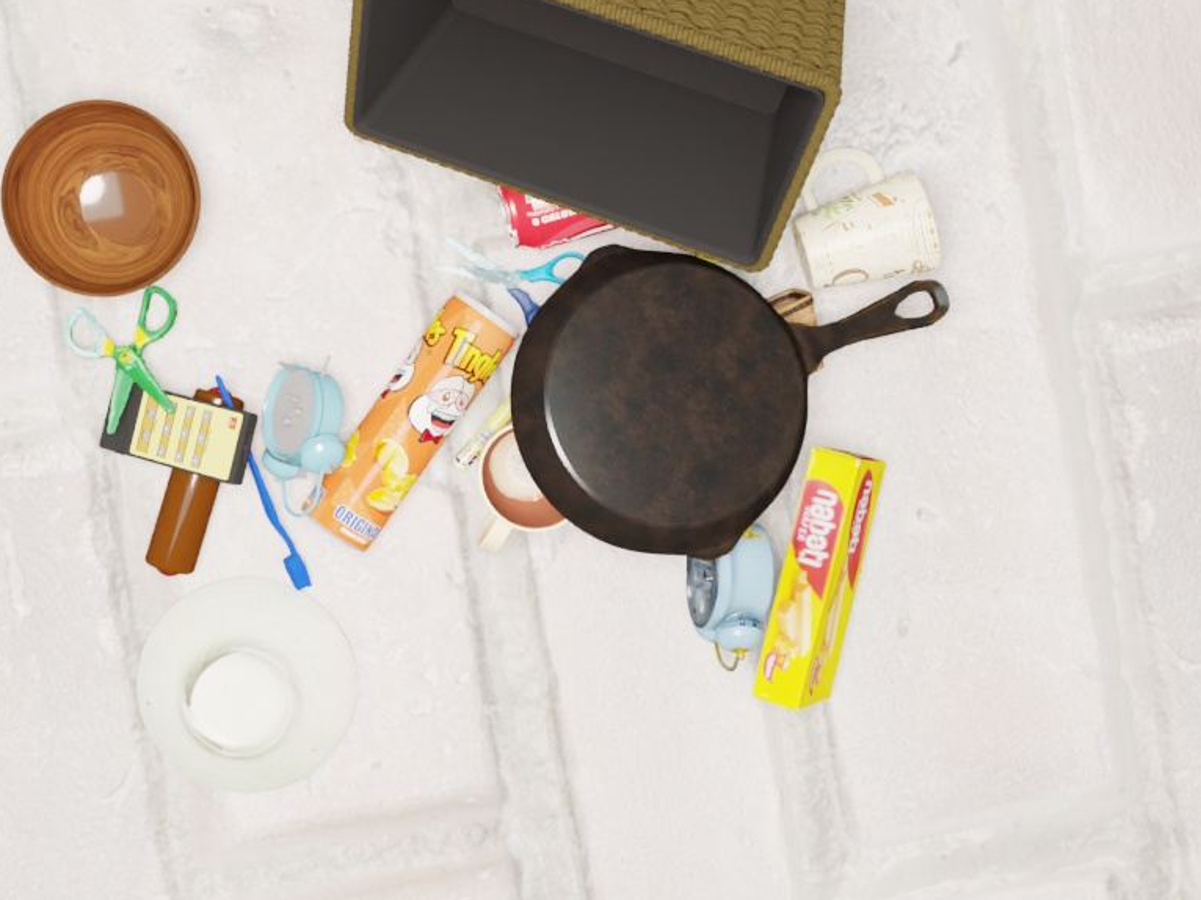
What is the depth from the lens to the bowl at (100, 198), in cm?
110.5
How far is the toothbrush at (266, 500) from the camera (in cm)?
112.9
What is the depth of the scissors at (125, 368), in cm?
112.0
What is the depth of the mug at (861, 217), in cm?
113.9
